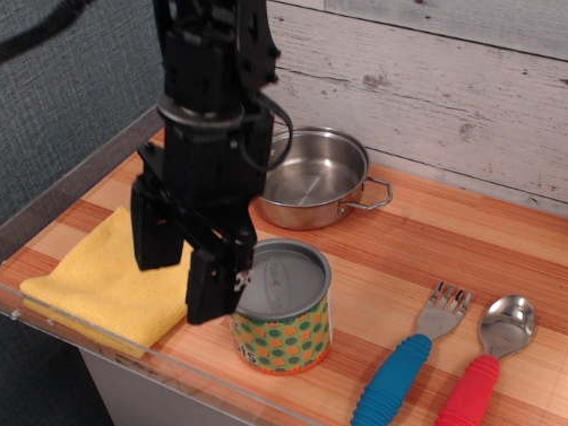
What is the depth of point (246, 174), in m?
0.345
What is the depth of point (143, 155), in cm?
36.6
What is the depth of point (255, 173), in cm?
34.9
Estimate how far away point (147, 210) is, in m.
0.370
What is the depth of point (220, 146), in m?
0.325
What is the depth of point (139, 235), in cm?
37.6
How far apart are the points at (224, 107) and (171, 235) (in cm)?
10.2
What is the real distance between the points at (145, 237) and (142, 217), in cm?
1.4
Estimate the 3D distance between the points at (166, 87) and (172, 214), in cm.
7.2
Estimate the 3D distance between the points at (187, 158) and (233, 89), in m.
0.039
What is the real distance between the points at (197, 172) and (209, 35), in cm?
6.3
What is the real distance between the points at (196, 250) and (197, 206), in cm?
2.1
